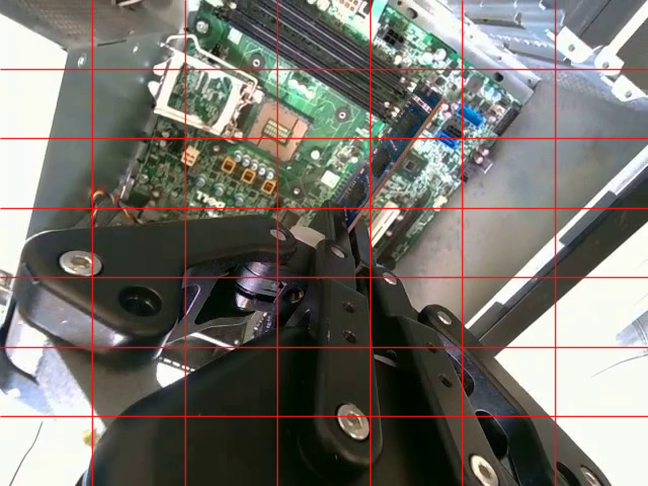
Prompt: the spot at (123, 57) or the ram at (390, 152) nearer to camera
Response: The ram at (390, 152) is closer.

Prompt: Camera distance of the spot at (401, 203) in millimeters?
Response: The spot at (401, 203) sits about 357 mm away.

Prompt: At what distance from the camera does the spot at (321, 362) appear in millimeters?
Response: About 72 mm.

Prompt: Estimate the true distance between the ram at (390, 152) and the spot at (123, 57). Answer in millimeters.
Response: About 165 mm apart.

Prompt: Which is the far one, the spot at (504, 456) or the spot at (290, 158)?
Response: The spot at (290, 158) is more distant.

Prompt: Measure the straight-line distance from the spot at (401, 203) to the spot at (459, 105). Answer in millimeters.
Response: Approximately 93 mm.

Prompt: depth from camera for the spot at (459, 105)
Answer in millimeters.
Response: Looks like 305 mm.

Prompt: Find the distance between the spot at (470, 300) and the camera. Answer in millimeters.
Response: Estimated at 279 mm.

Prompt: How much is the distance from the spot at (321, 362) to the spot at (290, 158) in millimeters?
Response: 277 mm

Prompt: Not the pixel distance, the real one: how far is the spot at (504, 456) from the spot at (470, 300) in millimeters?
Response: That's roughly 201 mm.

